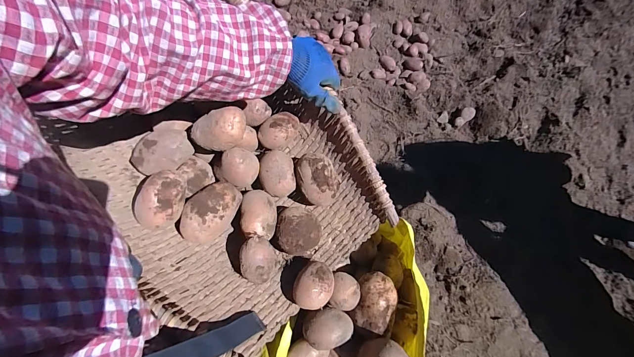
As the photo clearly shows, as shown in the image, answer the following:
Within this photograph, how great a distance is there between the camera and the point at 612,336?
1271mm

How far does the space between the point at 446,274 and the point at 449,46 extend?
4.403ft

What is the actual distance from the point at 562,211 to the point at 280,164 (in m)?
1.506

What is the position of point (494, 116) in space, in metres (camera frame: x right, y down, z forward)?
(0.907, -0.314, 1.516)

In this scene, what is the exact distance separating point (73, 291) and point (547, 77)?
2282 millimetres

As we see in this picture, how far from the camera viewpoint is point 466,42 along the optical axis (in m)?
1.839

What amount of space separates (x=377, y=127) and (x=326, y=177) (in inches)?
42.47

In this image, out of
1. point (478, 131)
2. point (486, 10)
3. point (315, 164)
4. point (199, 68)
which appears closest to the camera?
point (199, 68)

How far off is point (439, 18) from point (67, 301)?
2.229 meters

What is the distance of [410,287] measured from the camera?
61.1cm

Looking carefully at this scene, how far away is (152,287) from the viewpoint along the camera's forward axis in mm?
390

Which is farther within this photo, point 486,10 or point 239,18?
point 486,10

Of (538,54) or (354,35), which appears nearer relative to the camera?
(354,35)

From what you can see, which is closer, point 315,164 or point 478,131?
point 315,164

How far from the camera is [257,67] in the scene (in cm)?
38.7

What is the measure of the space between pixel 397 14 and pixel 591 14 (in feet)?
4.667

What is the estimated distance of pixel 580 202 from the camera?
1468 mm

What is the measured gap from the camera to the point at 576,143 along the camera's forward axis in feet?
4.964

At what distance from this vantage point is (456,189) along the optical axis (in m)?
1.418

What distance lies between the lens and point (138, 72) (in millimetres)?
302

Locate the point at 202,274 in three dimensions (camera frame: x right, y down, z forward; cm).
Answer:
(-17.8, 14.9, 46.0)

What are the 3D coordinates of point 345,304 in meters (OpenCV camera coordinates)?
(0.047, 0.206, 0.486)

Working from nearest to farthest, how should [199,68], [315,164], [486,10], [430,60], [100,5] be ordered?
[100,5] < [199,68] < [315,164] < [430,60] < [486,10]
